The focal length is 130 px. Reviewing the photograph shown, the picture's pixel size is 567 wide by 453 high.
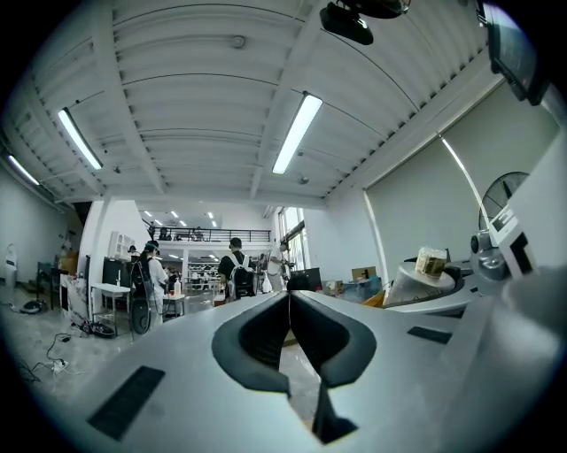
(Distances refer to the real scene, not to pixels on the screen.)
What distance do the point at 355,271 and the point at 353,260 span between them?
21.9cm

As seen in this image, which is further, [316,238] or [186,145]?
[316,238]

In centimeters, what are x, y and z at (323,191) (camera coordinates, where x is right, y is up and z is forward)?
(91.5, 79.8, 306.1)

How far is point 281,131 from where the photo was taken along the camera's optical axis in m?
1.540

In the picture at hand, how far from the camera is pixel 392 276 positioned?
183.9 cm

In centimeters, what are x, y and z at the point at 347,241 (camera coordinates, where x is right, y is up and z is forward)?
(132.5, -36.4, 267.6)

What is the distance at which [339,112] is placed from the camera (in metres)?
1.291

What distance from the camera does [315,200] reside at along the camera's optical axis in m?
3.277

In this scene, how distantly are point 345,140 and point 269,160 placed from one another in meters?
1.208

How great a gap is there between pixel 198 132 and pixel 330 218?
311.1cm

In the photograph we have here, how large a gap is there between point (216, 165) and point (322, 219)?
278.6cm

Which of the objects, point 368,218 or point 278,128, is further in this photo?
point 368,218

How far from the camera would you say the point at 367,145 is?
1.776 meters

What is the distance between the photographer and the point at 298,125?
1187 mm

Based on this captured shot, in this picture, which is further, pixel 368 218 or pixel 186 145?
pixel 368 218

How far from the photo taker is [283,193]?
2.985 meters

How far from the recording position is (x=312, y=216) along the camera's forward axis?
157.71 inches
